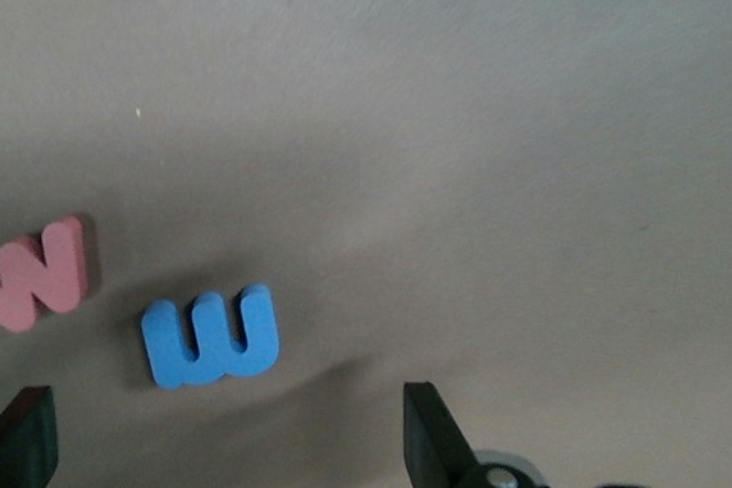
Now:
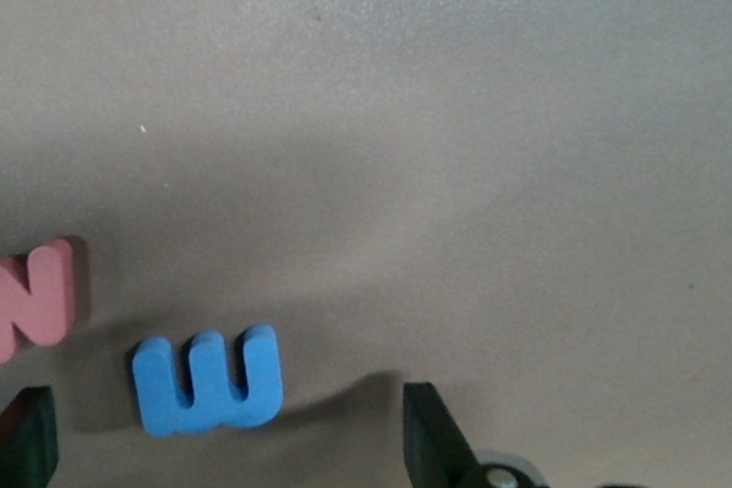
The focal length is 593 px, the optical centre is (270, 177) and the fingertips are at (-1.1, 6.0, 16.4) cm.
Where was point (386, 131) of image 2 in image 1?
[359, 102]
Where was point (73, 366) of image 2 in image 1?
[88, 331]
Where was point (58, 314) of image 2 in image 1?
[73, 284]
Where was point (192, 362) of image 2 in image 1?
[195, 320]
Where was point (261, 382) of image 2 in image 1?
[258, 334]
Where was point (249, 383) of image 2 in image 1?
[247, 336]
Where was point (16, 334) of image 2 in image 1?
[35, 304]
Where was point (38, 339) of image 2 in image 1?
[56, 307]
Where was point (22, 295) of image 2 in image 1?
[39, 268]
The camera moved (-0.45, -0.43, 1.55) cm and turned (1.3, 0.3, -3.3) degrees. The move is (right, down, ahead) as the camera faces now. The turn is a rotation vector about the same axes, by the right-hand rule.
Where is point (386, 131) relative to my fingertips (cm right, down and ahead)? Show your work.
Match in image 1: (359, 102)
Lens distortion: small
With the camera's turn undone = (359, 102) rotated by (-1.3, -0.3, 3.3) degrees = (359, 121)
Parallax in x = 359 − 386 = -27 px
Pixels from centre = 359 − 270 = 89 px
Depth = (focal length × move right − pixels from centre × move ahead) ÷ parallax = (593 × (-0.45) − 89 × 1.55) ÷ (-27) = (-266.85 − 137.95) ÷ (-27) = -404.8 ÷ (-27) = 15.0 cm
Right of the camera = (x − centre x) × depth ÷ focal length = (386 − 270) × 15.0 ÷ 593 = 2.9 cm
Down from the camera = (y − centre y) × depth ÷ focal length = (131 − 177) × 15.0 ÷ 593 = -1.2 cm
Offset = (right, down, depth) − fingertips = (2.9, -1.2, 15.0) − (-1.1, 6.0, 16.4) = (4.0, -7.2, -1.4) cm
Would closing now pinch that exact spot? no
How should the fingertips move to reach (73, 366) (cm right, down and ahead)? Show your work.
Match in image 1: (88, 331)
Lens distortion: small
With the camera's turn undone = (88, 331) rotated by (-1.3, -0.3, 3.3) degrees = (74, 335)
Parallax in y = 335 − 366 = -31 px
Pixels from centre = 335 − 177 = 158 px
Depth = (focal length × move down − pixels from centre × move ahead) ÷ parallax = (593 × (-0.43) − 158 × 1.55) ÷ (-31) = (-254.99 − 244.9) ÷ (-31) = -499.89 ÷ (-31) = 16.1 cm
Right of the camera = (x − centre x) × depth ÷ focal length = (73 − 270) × 16.1 ÷ 593 = -5.3 cm
Down from the camera = (y − centre y) × depth ÷ focal length = (366 − 177) × 16.1 ÷ 593 = 5.1 cm
Offset = (right, down, depth) − fingertips = (-5.3, 5.1, 16.1) − (-1.1, 6.0, 16.4) = (-4.2, -0.9, -0.3) cm
Would closing now pinch that exact spot? maybe
